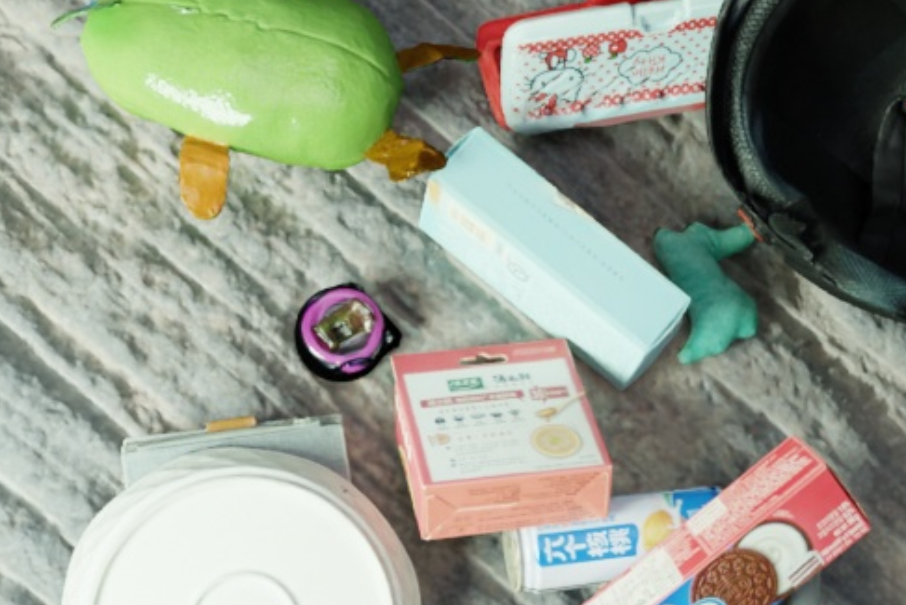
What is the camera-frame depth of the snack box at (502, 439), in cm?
102.7
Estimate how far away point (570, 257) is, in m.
1.03
